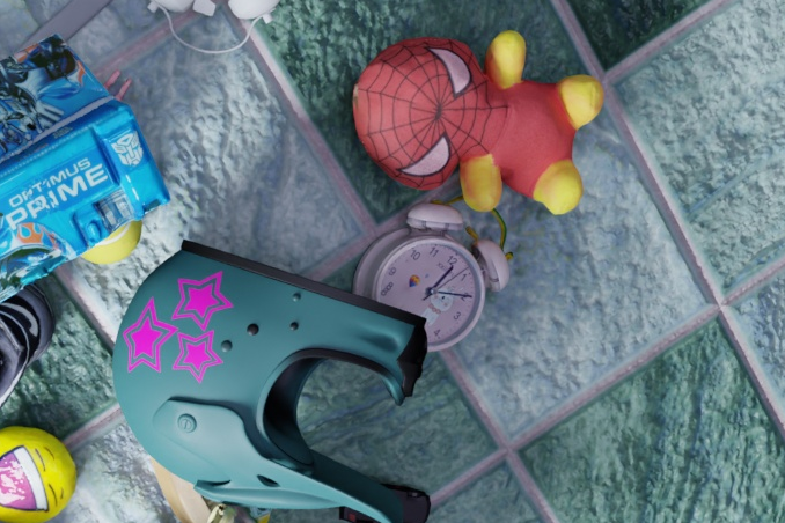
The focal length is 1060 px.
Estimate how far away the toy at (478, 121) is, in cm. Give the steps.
Opposite edges: (351, 105), (602, 105)
Real span ≈ 21.5 cm
Span in pixels = 602 − 351 = 251 px
Distance = focal length × real span / span in pixels = 1060 × 21.5 / 251 = 90.8 cm
